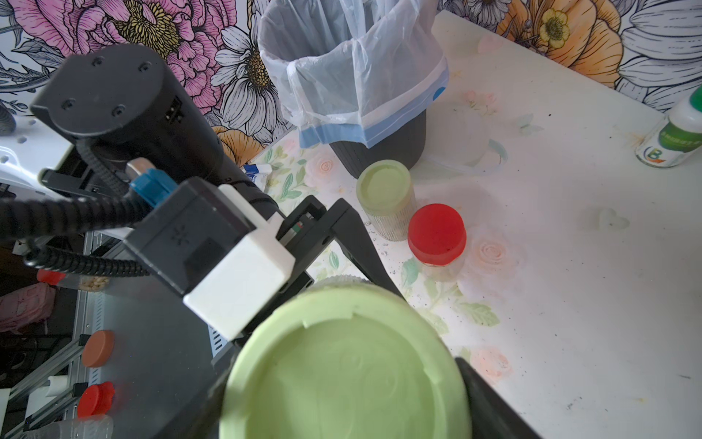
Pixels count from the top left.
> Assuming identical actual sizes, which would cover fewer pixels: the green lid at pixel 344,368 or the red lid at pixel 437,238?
the red lid
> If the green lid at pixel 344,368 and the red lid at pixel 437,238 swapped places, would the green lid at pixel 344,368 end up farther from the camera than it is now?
yes
